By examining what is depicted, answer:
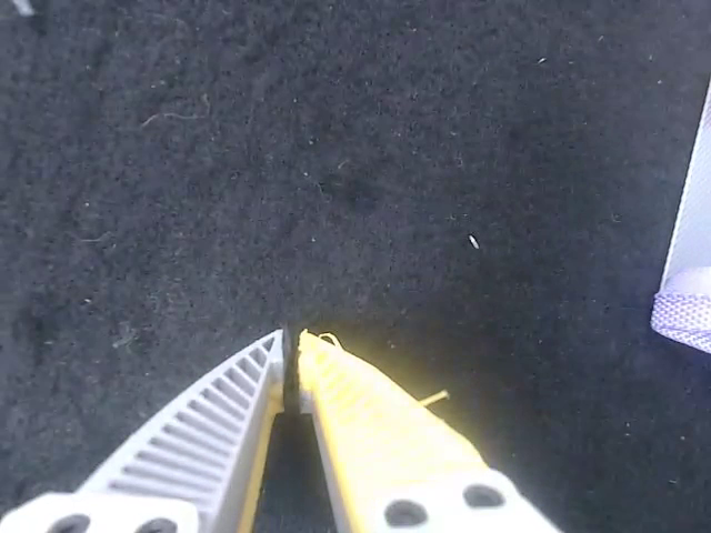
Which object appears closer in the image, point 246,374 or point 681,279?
point 246,374

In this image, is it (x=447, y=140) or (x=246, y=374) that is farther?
(x=447, y=140)

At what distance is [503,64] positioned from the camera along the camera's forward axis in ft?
0.482

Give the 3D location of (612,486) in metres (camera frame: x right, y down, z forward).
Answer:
(0.076, 0.064, 0.143)

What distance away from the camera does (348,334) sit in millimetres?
137

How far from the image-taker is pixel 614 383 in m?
0.145

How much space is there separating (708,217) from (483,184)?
0.225ft

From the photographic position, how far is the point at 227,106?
0.453 feet

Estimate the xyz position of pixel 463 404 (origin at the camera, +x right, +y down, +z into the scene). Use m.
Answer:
(0.033, 0.040, 0.140)

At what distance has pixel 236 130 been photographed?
0.138 metres

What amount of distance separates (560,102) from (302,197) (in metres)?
0.080

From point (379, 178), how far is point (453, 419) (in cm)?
7.0

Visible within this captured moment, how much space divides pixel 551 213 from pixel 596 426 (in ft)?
0.202

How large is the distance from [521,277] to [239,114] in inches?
3.58

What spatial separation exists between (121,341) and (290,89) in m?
0.081

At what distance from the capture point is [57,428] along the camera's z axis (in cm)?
12.9

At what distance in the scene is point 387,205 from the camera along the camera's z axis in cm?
14.1

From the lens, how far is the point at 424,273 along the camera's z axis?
141 mm

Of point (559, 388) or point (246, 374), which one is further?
point (559, 388)

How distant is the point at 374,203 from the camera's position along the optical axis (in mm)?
140

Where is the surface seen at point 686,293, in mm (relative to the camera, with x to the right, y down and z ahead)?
(93, 9, 137)
